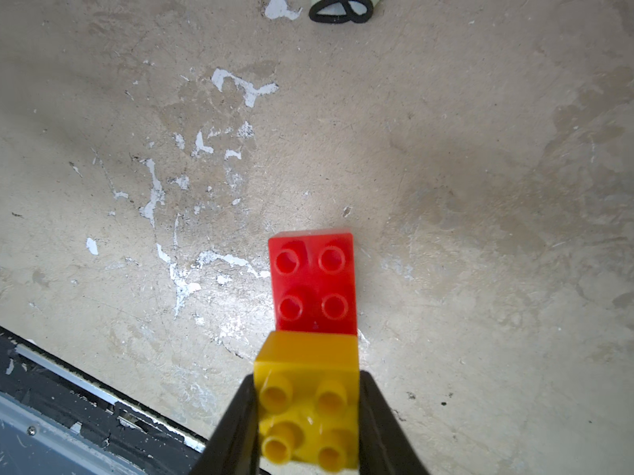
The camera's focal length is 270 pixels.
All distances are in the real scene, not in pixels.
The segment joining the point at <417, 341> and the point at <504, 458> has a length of 12.1 centimeters.
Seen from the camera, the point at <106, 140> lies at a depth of 24.7 centimeters.
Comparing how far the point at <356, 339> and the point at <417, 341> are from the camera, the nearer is the point at <356, 339>.
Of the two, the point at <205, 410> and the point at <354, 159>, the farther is the point at <205, 410>.
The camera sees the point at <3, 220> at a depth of 26.7 centimeters.
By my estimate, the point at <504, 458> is 24.0 centimeters from the camera.
